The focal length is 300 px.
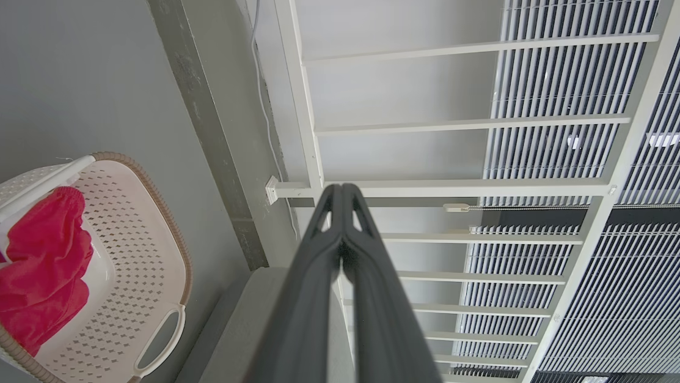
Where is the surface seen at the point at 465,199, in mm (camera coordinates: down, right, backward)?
(25, 426, -1035)

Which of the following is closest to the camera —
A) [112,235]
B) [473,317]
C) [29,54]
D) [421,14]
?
[29,54]

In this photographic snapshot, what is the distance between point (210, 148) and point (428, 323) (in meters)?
1.141

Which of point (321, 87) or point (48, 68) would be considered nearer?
point (48, 68)

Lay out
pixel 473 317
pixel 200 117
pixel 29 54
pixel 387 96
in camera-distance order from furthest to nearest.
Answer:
pixel 473 317
pixel 387 96
pixel 200 117
pixel 29 54

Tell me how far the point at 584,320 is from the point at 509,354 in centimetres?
32.6

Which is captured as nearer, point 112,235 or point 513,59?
point 112,235

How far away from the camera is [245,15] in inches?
32.64

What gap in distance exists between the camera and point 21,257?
28.1 cm

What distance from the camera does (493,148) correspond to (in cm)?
84.6

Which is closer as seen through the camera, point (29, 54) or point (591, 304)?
point (29, 54)

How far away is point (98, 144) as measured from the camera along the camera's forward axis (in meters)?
0.474

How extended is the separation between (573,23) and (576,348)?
137.0 cm

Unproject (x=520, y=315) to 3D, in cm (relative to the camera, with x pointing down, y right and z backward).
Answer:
(45.8, 66.7, -113.4)

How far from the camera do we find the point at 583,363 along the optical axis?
1.384 meters

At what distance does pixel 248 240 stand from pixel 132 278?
432mm

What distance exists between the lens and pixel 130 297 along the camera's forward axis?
0.484 meters

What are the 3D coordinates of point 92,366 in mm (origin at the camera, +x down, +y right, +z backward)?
(237, -333, -387)

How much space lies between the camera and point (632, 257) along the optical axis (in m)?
1.038

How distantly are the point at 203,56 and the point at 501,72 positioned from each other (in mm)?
702

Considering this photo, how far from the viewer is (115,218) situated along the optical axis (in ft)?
1.474

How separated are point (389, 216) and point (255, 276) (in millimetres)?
623

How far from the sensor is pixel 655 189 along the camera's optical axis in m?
0.937
